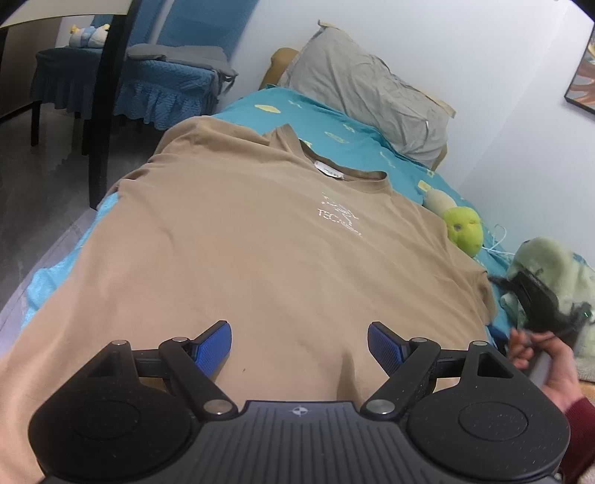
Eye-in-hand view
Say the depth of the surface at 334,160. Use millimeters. 523 millimeters.
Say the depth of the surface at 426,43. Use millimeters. 824 millimeters.
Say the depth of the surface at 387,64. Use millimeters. 912 millimeters.
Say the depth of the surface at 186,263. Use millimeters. 206 millimeters.
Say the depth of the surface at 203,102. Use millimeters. 752 millimeters.
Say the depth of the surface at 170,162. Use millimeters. 306 millimeters.
